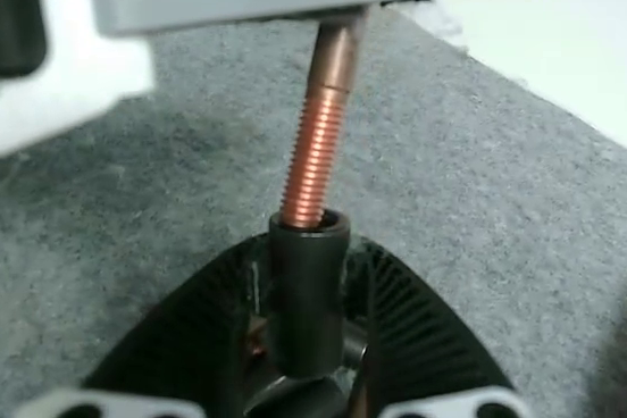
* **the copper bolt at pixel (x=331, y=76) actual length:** 46 mm
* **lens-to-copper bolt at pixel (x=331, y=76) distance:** 110 mm
